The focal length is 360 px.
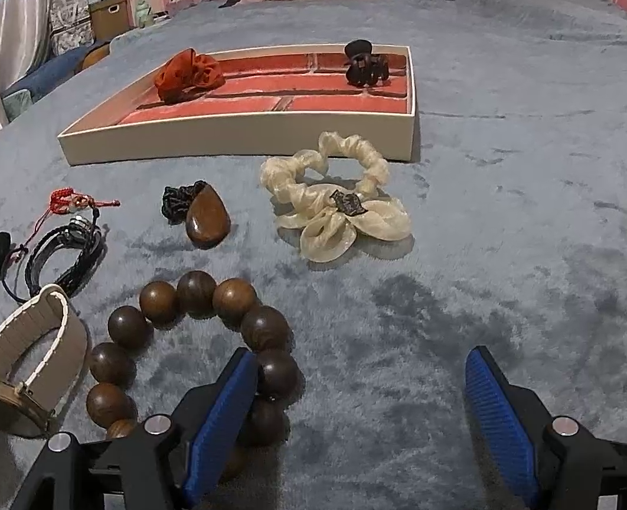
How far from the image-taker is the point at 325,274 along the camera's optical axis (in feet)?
0.56

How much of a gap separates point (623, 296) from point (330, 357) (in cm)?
15.6

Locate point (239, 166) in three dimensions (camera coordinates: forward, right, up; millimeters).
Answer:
(251, -53, 62)

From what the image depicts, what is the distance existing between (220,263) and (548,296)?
164 mm

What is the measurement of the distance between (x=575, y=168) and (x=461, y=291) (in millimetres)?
170

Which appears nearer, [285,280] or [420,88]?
[285,280]

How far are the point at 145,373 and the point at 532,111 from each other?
394 mm

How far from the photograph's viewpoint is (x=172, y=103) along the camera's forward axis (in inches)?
15.10

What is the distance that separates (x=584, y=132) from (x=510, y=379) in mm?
288

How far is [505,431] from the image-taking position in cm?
7.3

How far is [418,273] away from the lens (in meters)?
0.17

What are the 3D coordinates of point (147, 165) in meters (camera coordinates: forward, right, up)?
(0.271, -0.137, 0.072)

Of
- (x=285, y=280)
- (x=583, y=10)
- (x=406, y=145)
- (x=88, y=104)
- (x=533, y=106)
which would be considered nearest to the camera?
(x=285, y=280)

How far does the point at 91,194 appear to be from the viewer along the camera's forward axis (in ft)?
0.83

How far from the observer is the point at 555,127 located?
278mm

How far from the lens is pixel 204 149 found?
0.865ft

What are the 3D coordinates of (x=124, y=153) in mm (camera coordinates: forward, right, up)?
(279, -167, 87)

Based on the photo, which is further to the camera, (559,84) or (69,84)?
(69,84)

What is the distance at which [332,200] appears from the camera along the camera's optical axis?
177 mm

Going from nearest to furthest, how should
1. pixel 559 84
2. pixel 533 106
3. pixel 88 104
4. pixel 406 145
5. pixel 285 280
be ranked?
1. pixel 285 280
2. pixel 406 145
3. pixel 533 106
4. pixel 559 84
5. pixel 88 104

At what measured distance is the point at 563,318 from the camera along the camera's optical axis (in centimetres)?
13.9

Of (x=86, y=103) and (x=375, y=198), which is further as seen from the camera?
(x=86, y=103)

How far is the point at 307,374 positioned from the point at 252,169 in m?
0.16
